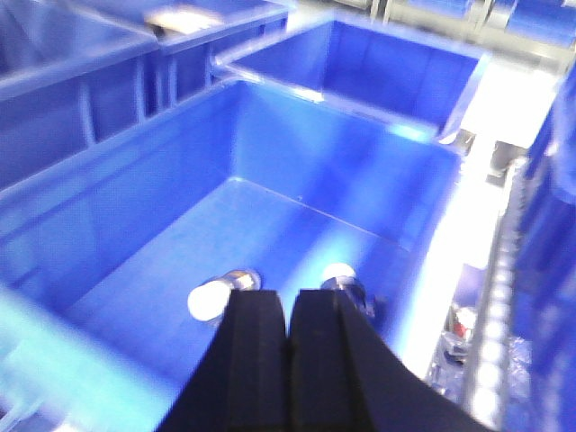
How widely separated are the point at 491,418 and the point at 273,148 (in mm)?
409

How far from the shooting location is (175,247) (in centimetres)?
53.8

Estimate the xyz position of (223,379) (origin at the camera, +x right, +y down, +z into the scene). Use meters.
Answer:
(-0.011, 0.032, 0.081)

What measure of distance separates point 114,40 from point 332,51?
50.2cm

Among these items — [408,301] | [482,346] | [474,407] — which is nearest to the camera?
[408,301]

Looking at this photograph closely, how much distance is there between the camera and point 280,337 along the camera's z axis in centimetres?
9.5

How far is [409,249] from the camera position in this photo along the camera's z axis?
1.927 ft

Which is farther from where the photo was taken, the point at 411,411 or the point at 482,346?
the point at 482,346

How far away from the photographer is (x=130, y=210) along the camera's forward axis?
47.7cm

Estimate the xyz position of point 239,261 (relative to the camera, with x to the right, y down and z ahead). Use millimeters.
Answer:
(-56, 73, 536)

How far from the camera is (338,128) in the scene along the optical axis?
0.571 metres

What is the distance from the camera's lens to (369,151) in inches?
22.28

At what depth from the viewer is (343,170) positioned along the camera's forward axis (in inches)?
23.51

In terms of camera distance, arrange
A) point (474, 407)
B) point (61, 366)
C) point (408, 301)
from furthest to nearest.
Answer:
1. point (474, 407)
2. point (408, 301)
3. point (61, 366)

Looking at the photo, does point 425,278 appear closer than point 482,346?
Yes

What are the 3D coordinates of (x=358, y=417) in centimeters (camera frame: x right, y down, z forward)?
(1.2, 3.5, 7.3)

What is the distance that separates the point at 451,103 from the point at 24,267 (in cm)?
86.0

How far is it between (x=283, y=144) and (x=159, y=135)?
19.4 centimetres

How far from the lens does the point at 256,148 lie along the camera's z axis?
0.644 m

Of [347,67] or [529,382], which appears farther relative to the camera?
[347,67]

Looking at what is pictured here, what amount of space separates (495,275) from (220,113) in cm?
43.1

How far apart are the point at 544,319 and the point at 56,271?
510 mm

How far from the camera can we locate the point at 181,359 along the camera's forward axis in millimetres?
425
